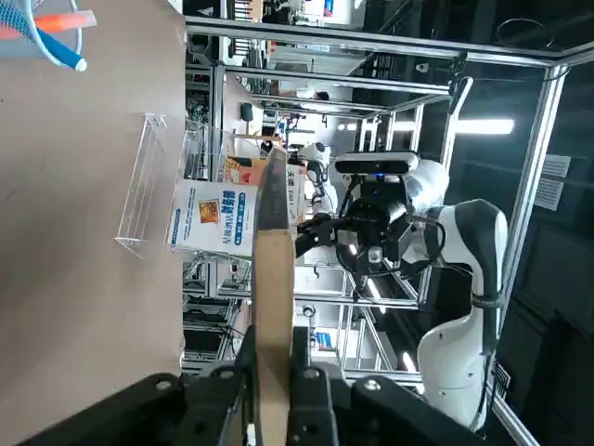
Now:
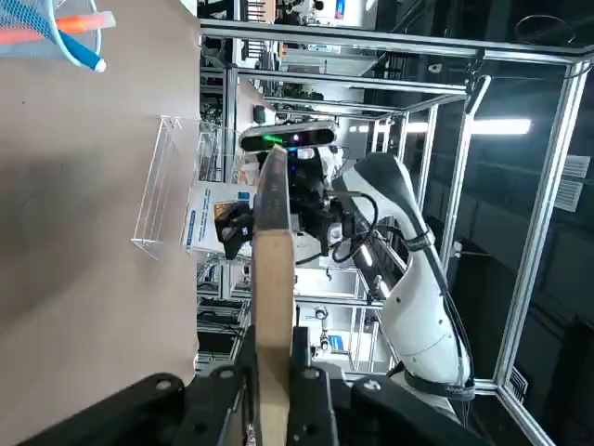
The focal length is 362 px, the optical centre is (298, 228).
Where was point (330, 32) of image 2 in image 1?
[319, 31]
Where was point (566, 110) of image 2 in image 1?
[545, 111]
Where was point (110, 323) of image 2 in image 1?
[94, 322]
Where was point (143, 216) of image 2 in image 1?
[127, 214]
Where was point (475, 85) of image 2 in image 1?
[458, 86]
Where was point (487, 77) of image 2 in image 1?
[469, 79]
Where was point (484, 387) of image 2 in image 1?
hidden
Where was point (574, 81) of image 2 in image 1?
[552, 83]
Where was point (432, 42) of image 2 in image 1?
[418, 43]
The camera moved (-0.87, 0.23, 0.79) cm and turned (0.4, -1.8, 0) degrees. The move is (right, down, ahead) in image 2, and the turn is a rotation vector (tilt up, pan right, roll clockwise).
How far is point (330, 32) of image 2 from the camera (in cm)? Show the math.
In image 1: (319, 31)
Lens distortion: small
Without the rotation = (319, 31) rotated by (-0.4, 1.8, 0) degrees = (330, 34)
Shift in y = 34 - 32 = 2 px, too small to triangulate
Depth ≈ 103.4 cm
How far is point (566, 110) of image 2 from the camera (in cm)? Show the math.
In image 1: (545, 111)
Lens distortion: small
Without the rotation = (545, 111) rotated by (-0.4, 1.8, 0) degrees = (561, 111)
Shift in x = 561 - 566 = -5 px, too small to triangulate
Depth ≈ 106.5 cm
